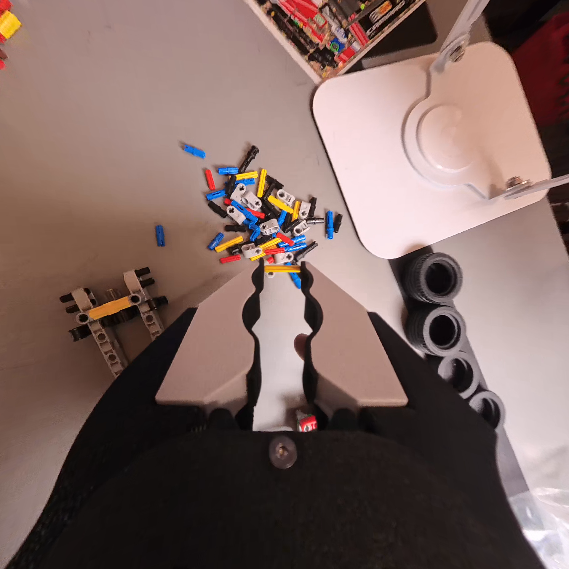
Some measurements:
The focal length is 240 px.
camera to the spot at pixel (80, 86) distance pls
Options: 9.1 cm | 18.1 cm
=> 18.1 cm
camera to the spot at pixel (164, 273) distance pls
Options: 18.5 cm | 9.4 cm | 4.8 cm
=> 18.5 cm
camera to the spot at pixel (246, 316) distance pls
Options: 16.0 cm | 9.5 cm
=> 9.5 cm
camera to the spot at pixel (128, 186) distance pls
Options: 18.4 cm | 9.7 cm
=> 18.4 cm
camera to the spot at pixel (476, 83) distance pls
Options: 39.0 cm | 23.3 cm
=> 23.3 cm
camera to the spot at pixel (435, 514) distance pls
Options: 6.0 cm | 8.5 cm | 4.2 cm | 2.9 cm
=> 4.2 cm
